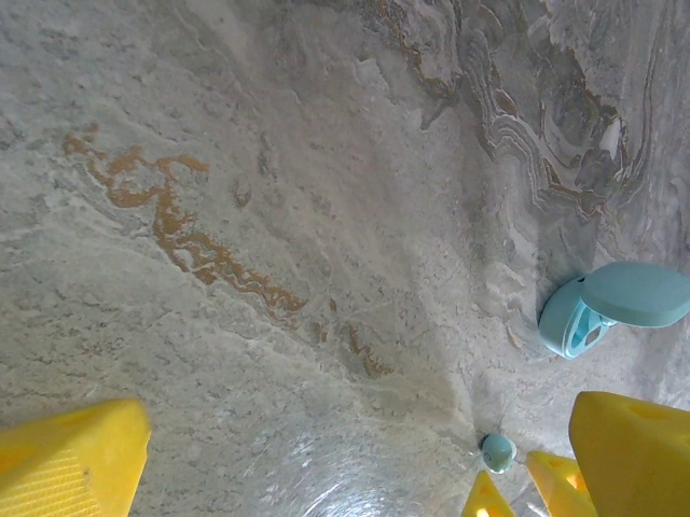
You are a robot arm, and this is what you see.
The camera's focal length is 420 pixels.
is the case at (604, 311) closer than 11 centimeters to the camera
No.
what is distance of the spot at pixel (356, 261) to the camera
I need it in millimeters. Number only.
133
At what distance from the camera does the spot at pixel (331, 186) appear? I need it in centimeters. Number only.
11.9
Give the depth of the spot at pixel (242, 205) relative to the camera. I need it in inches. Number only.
4.1
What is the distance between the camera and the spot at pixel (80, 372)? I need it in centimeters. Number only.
9.4
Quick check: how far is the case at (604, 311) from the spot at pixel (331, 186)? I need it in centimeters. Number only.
14.7
